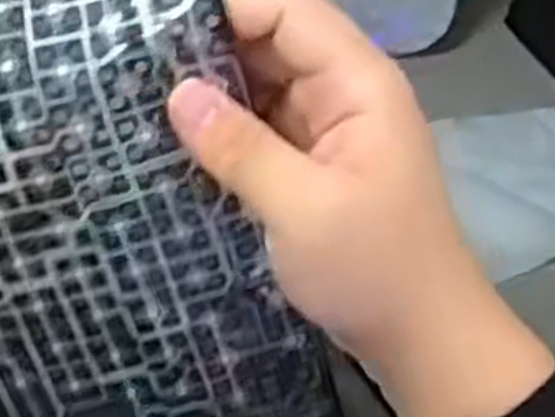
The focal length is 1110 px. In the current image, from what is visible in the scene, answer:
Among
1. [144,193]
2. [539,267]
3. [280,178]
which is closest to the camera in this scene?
[280,178]

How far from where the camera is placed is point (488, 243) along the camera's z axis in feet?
1.909

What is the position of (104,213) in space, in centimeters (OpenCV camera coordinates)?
(-5.8, 0.2, 36.8)

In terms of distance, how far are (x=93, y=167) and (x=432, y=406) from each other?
13.3 centimetres

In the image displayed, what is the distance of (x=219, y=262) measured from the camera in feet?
1.260

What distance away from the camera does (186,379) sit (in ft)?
1.338

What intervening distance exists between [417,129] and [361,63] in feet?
0.091

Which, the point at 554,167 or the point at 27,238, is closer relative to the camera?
the point at 27,238

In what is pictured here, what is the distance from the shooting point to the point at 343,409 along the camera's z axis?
42.4 centimetres

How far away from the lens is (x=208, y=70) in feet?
1.132

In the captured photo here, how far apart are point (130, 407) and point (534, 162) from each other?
285 mm

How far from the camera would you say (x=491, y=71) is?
0.690 m

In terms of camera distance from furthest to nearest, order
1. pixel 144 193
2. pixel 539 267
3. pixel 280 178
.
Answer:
pixel 539 267
pixel 144 193
pixel 280 178

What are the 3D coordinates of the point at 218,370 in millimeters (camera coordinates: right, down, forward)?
(-22, 60, 408)

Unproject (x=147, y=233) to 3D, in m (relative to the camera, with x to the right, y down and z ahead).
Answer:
(-0.044, 0.008, 0.374)

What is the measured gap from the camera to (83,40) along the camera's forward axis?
34.1 cm

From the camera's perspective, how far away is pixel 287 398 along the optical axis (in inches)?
16.53

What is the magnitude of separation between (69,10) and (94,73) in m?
0.021

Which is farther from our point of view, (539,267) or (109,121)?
(539,267)

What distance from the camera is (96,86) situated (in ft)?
1.129

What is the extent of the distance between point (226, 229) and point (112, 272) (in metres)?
0.042

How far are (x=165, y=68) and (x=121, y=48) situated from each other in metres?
0.015

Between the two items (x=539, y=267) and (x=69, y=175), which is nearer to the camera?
(x=69, y=175)
